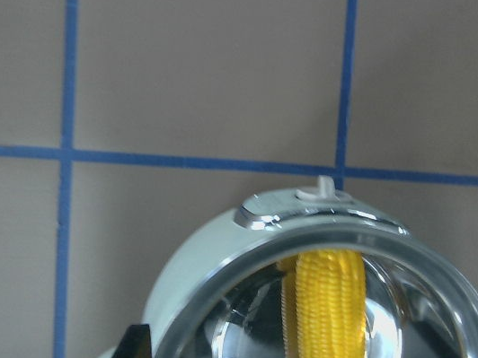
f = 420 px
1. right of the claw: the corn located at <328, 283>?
Yes.
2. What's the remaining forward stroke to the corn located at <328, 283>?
Approximately 13.0 cm.
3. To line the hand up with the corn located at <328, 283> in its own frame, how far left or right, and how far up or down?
Right 4.8 cm / down 2.8 cm.
